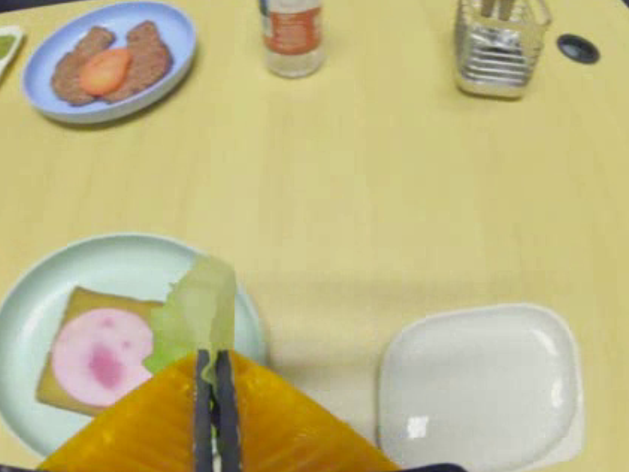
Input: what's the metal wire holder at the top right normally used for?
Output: holding utensils
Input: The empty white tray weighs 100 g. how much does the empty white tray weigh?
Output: 100 g
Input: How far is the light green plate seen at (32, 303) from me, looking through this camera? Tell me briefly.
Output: It's about 31.8 centimeters away.
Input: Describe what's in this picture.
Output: An orange gripper holds a piece of lettuce over a pale green plate with bread and a round pink slice, with an empty white tray, a blue plate of brown meat-like pieces, a bottle and a wire holder also on the table.
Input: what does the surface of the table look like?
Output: It's a pale yellowish surface with a faint wood grain.
